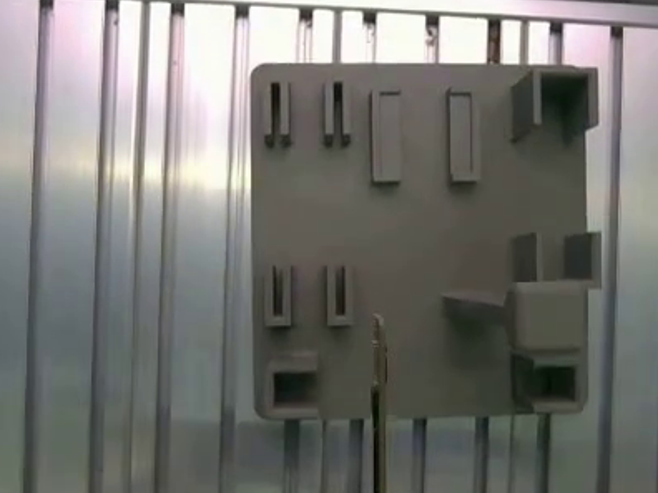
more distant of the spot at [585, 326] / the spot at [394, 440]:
The spot at [394, 440].
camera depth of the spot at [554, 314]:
266 mm.
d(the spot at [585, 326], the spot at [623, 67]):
232 mm.
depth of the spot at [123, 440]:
400 mm.
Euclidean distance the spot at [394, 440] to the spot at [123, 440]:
167 mm.
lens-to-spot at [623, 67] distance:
423 mm.
